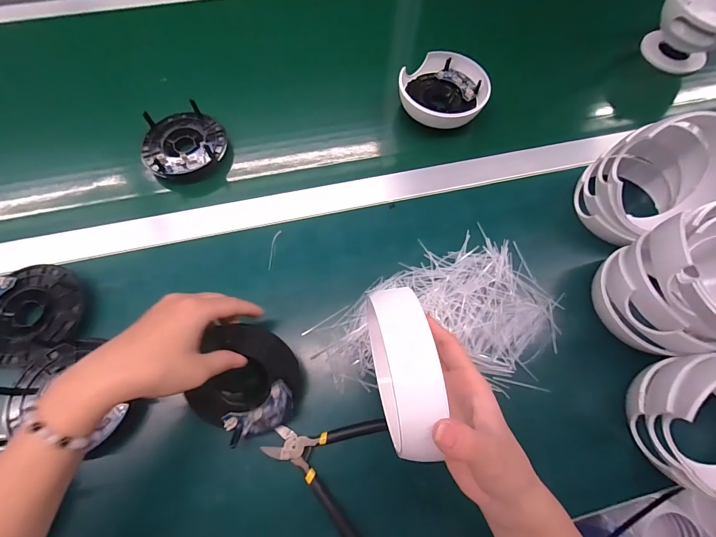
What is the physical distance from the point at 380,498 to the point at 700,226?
0.357m

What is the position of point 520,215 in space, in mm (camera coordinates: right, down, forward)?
(197, -65, 408)

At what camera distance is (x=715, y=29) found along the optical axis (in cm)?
45.0

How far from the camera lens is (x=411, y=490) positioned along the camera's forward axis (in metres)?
0.307

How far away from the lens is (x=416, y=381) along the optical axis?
18.1cm

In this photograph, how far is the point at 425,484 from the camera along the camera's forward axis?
1.008 feet

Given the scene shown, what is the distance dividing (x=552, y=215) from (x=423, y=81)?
0.255 m

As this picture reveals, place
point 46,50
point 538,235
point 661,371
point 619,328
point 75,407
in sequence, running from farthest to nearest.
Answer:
point 46,50
point 538,235
point 619,328
point 661,371
point 75,407

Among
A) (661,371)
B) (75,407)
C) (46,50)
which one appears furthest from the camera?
(46,50)

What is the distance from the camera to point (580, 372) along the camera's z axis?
1.110 ft

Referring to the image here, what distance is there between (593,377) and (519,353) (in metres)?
0.076

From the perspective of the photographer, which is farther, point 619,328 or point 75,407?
point 619,328

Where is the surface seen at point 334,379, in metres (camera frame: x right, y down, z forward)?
(-0.023, 0.108, 0.328)

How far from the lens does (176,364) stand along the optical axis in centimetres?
23.6

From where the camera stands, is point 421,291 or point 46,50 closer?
point 421,291

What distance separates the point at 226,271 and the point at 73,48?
0.895 meters

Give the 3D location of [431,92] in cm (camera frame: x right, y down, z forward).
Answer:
(10.1, -24.2, 46.3)

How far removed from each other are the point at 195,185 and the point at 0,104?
725 millimetres

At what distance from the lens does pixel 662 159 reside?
397 millimetres

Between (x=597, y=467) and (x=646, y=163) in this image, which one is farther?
(x=646, y=163)

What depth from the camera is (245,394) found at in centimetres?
29.5

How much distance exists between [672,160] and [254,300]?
1.636 ft

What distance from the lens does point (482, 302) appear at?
1.178 feet
